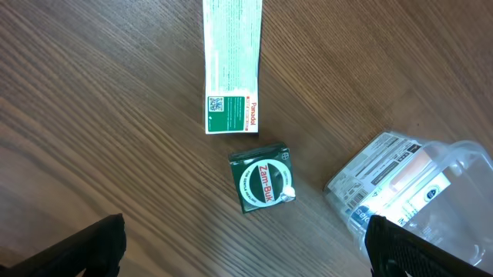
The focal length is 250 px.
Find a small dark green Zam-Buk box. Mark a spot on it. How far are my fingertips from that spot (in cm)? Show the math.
Where the fingertips would meet: at (245, 227), depth ≈ 9.5 cm
Small dark green Zam-Buk box: at (260, 165), depth ≈ 25.3 cm
Ahead = object depth − fingertip depth = 25.3 − 9.5 = 15.8 cm
Right of the fingertips ≈ 1.4 cm
Down from the fingertips ≈ -0.7 cm
Total distance = √(ahead² + right² + down²) = √(15.8² + 1.4² + (-0.7)²) = 15.9 cm
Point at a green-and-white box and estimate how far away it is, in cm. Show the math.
Position in the image: (232, 15)
Opposite edges: (206, 66), (257, 66)
Span in pixels = 257 − 206 = 51 px
Real span ≈ 4.6 cm
Distance = focal length × real span / span in pixels = 250 × 4.6 / 51 = 22.5 cm
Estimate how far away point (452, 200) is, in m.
0.34
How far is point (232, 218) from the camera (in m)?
0.29
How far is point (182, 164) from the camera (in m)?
0.27
